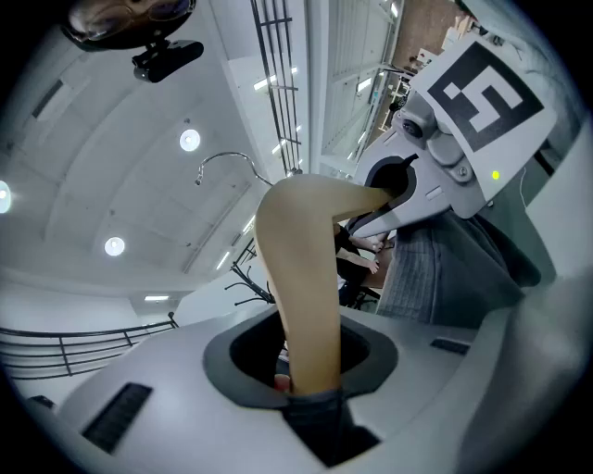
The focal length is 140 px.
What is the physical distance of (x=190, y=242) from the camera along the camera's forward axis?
180.79 inches

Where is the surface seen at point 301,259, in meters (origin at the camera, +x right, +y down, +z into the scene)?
(0.003, 0.014, 0.087)

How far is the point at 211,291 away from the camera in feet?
9.72

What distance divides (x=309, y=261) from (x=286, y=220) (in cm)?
3.1

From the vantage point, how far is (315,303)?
0.261 ft

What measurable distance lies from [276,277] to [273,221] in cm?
3.6

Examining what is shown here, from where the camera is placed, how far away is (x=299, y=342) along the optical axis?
7.5cm

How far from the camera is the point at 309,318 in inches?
3.06

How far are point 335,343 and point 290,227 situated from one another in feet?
0.28

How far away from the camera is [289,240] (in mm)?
90

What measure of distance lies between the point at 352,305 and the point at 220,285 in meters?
2.96

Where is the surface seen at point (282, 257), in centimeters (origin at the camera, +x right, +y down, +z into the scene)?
(-0.9, 1.3, 8.5)

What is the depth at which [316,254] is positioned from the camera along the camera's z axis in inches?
3.54

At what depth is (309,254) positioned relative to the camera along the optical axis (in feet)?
0.29

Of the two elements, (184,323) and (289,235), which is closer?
(289,235)

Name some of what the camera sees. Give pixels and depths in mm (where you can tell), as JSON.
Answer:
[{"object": "thin black coat rack", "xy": [243, 278], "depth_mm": 962}, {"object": "thin silver hook", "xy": [229, 153]}]

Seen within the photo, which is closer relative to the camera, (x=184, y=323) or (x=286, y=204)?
(x=286, y=204)
